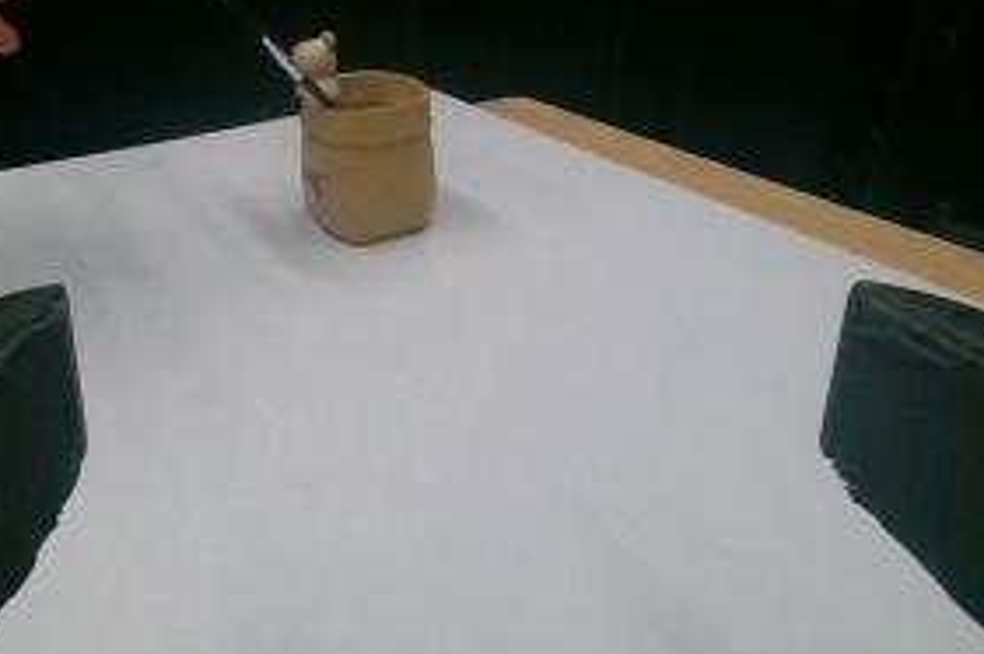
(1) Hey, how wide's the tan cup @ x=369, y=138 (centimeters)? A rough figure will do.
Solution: Looks like 7 cm.
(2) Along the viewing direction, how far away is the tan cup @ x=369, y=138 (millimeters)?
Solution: Approximately 395 mm.
